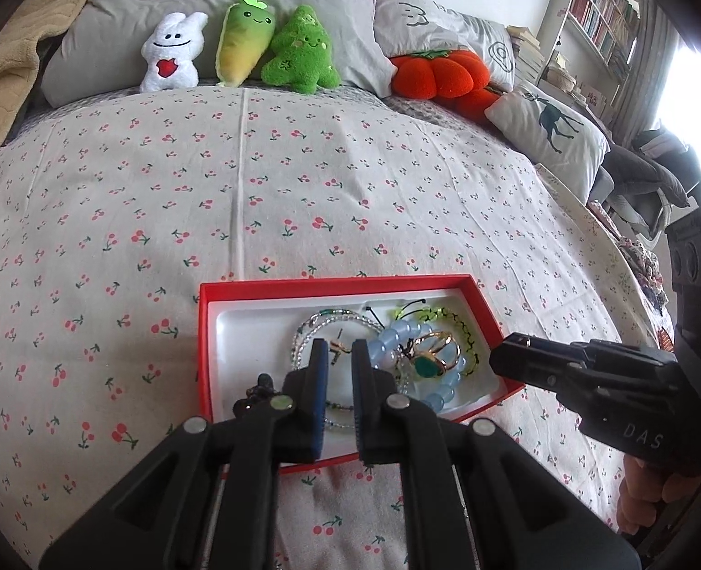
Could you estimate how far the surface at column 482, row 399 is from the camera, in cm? 15.1 cm
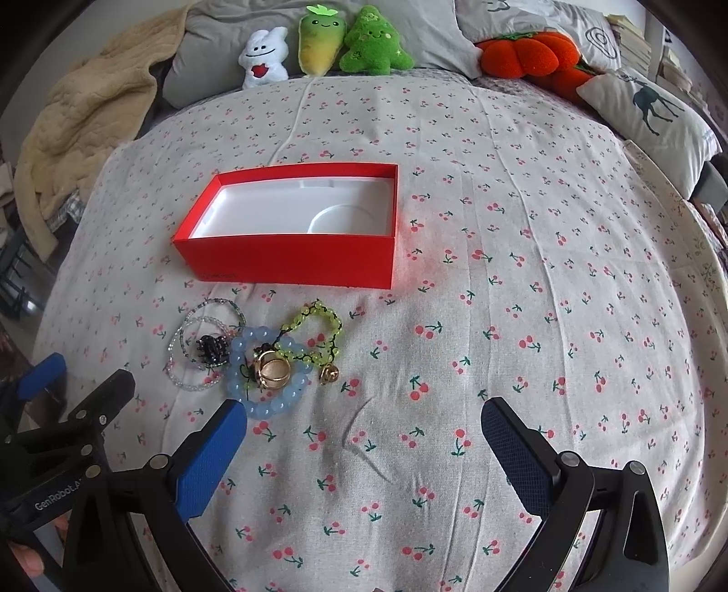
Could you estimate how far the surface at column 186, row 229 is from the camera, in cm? 19.4 cm
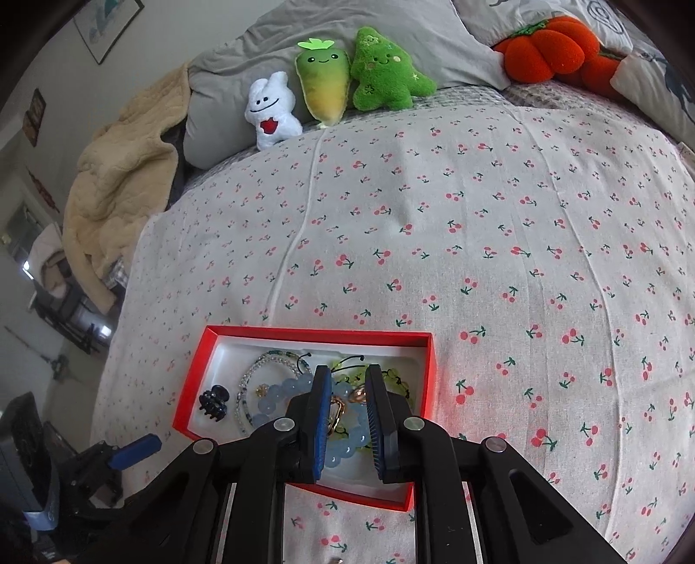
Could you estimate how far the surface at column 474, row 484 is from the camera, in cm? 5.7 cm
